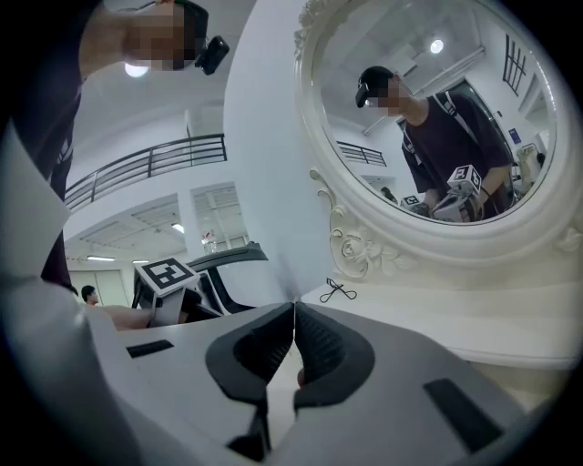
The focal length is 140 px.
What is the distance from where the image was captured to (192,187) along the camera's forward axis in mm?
1911

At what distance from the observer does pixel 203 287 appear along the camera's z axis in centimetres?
49.8

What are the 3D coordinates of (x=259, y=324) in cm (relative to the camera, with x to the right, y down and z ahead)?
(-2.1, 5.2, 7.1)

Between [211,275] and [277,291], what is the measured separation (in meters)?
0.34

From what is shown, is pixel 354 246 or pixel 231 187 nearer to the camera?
pixel 354 246

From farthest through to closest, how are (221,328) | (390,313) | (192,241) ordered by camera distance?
(192,241)
(390,313)
(221,328)

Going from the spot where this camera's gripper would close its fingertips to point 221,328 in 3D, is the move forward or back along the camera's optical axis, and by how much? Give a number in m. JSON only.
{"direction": "back", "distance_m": 0.042}

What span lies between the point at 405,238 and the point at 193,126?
171.66 inches

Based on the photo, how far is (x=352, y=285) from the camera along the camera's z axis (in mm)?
323

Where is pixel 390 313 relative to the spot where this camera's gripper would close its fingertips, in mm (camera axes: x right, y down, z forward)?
(161, 72, 73)

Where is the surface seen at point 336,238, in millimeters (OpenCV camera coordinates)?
(110, 8, 357)

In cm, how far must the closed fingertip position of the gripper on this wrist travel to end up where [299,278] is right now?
67.0

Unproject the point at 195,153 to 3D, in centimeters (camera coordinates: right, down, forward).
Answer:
(-199.6, -166.1, 216.3)

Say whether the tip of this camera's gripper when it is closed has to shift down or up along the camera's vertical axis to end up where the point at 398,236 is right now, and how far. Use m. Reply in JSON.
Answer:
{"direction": "up", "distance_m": 0.053}

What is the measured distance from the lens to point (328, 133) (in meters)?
0.31

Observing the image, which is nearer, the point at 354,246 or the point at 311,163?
the point at 354,246

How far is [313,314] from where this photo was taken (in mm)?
89

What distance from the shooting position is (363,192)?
0.838 ft

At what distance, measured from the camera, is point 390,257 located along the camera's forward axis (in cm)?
23.8

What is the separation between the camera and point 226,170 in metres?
2.16

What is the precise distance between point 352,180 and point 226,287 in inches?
23.58

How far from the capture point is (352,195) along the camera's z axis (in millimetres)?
265

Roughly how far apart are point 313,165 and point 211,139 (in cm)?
325.2

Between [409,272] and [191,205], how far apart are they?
2.57 m

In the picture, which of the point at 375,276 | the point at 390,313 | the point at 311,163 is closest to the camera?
the point at 390,313

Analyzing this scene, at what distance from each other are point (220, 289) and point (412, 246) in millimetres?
644

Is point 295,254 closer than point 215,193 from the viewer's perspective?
Yes
